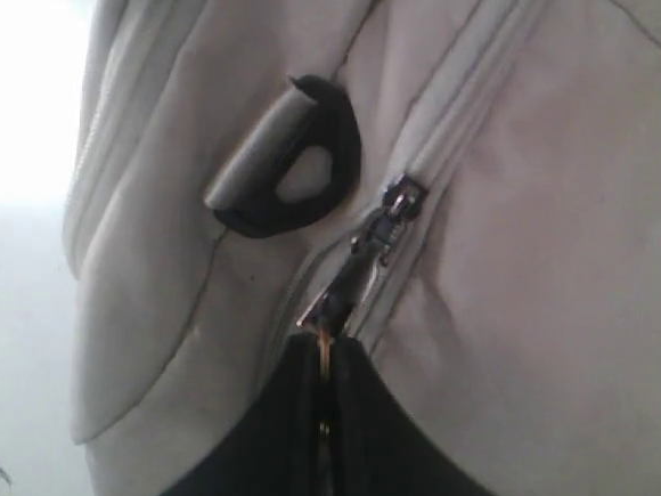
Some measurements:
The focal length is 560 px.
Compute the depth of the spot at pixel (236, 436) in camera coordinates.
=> 8.0 cm
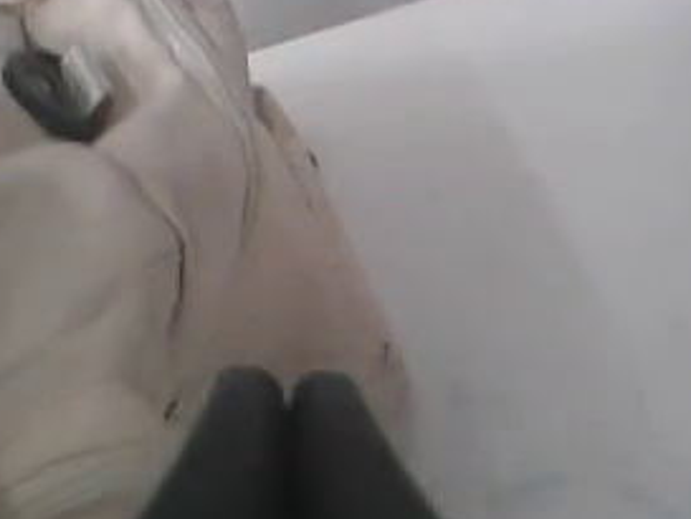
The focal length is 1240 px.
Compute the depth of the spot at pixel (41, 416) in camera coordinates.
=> 28.1 cm
